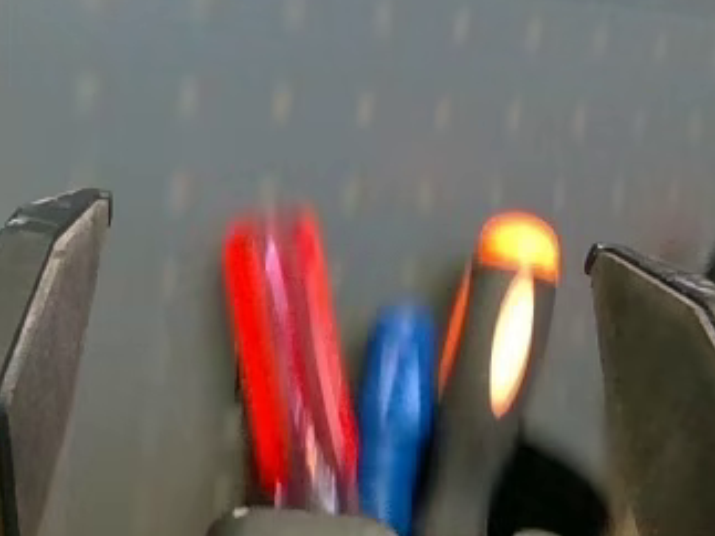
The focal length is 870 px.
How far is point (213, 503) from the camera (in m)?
0.26
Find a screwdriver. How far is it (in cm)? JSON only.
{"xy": [390, 410], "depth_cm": 22.8}
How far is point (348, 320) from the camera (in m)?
0.26
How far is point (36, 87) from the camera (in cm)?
20.2
